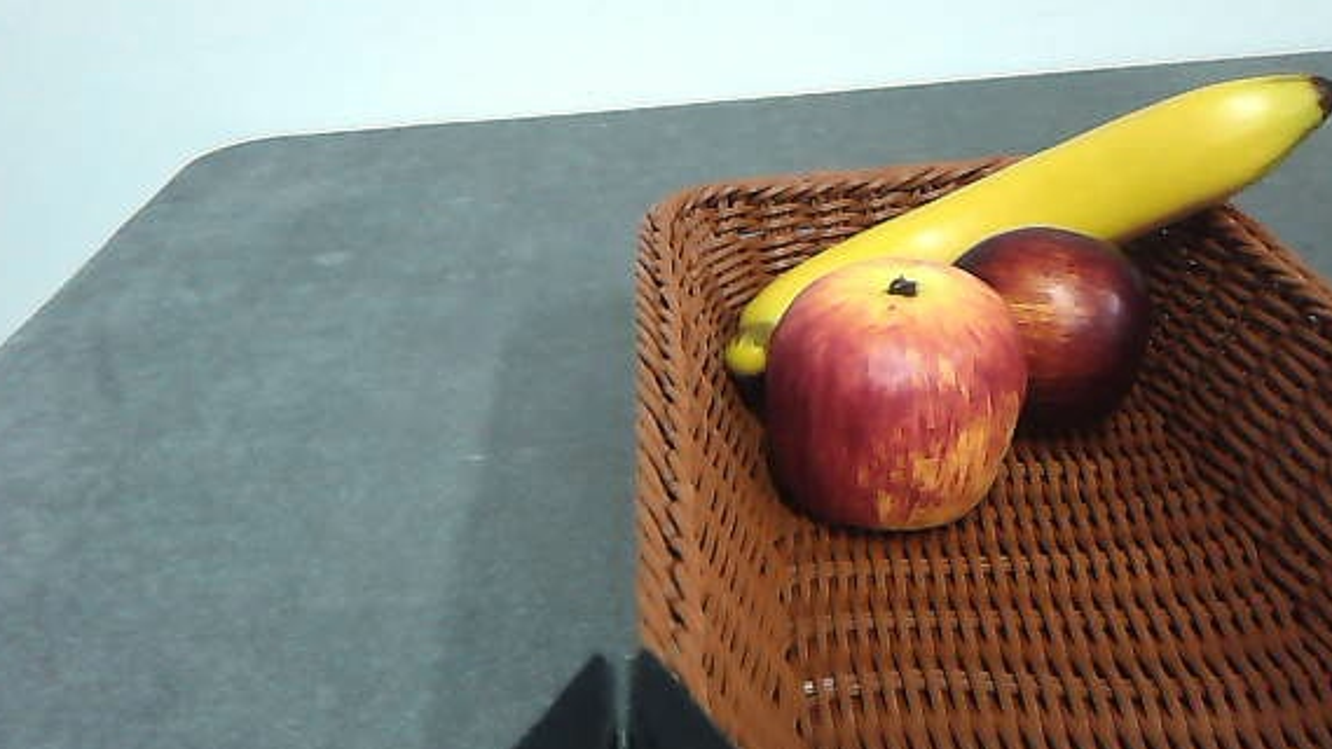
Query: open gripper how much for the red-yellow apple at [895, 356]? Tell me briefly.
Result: That'd be about 67 mm.
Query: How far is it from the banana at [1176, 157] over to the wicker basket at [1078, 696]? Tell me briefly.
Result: Just about 175 mm.
